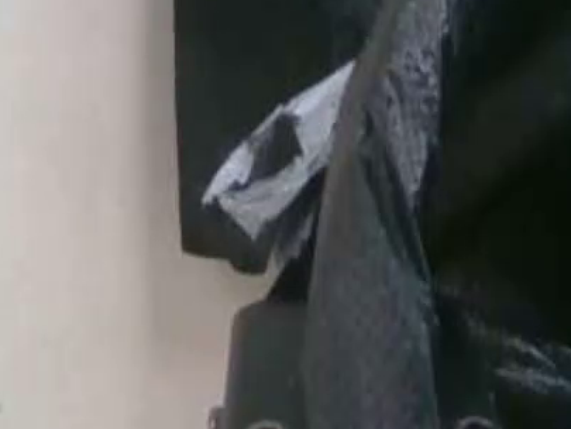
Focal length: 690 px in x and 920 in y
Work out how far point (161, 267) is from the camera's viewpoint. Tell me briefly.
Estimated at 38.2 centimetres.
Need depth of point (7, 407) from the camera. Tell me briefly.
Roughly 38.4 centimetres from the viewpoint.
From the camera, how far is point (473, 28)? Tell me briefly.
Close to 12.0 centimetres.
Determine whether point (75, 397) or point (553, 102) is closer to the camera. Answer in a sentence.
It looks like point (553, 102) is nearer.
